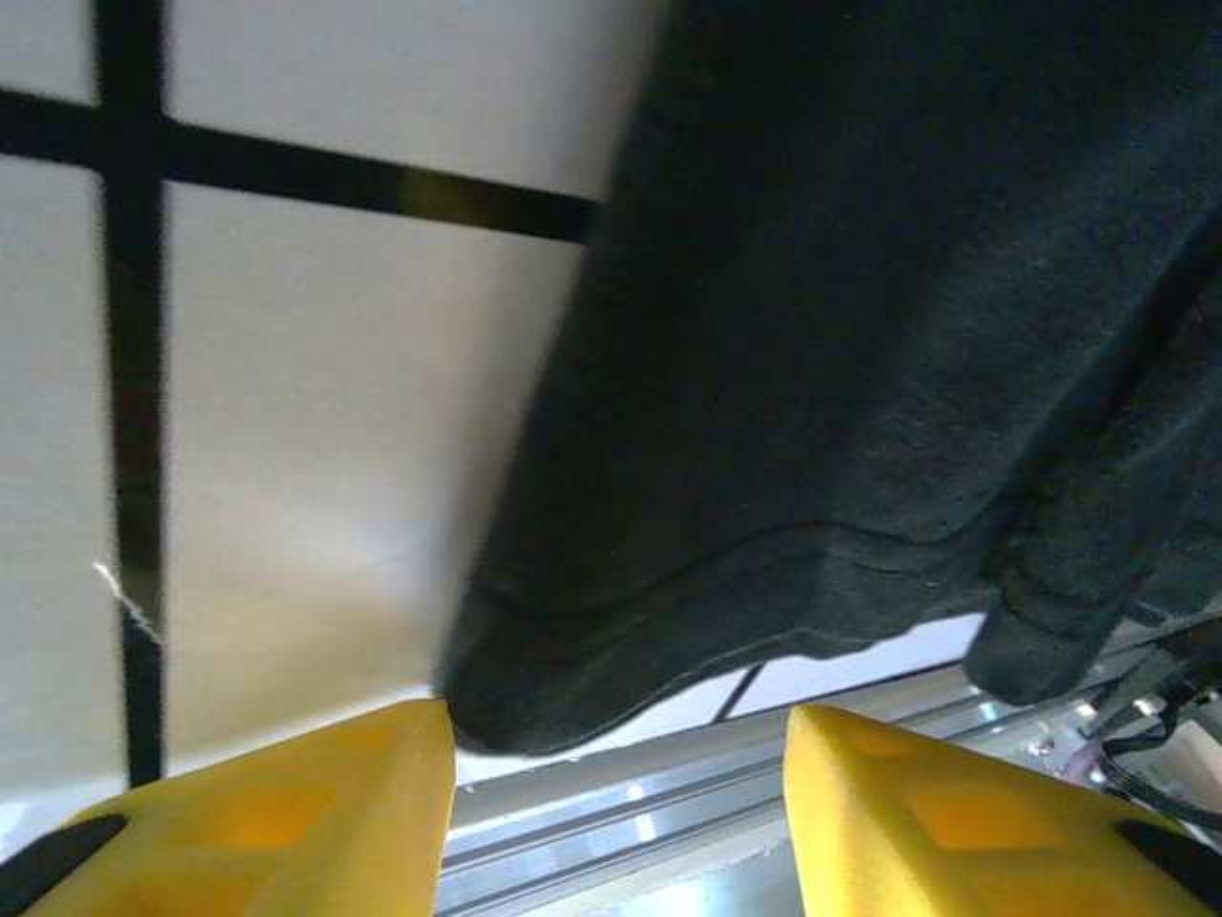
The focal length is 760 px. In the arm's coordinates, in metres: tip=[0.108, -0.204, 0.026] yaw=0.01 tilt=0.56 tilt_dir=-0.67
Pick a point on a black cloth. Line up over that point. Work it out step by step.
Black cloth: pixel (888, 323)
Spot straight below the gripper: (585, 673)
Offset right in the image ≈ 0.039 m
Offset up in the image ≈ 0.042 m
Image right, in the arm's axes = (cos(yaw), sin(yaw)) = (cos(0.01), sin(0.01)) = (1.000, 0.010)
Image up, in the arm's axes = (-sin(yaw), cos(yaw)) = (-0.010, 1.000)
Move = offset right · image right + offset up · image up = 0.039 · (1.000, 0.010) + 0.042 · (-0.010, 1.000) = (0.039, 0.042) m
New position = tip + move = (0.108, -0.204) + (0.039, 0.042) = (0.147, -0.162) m
Distance to move = √(0.039² + 0.042²) = 0.057 m
Lined up already (within 0.02 m)? 0.057 ≥ 0.02, so no
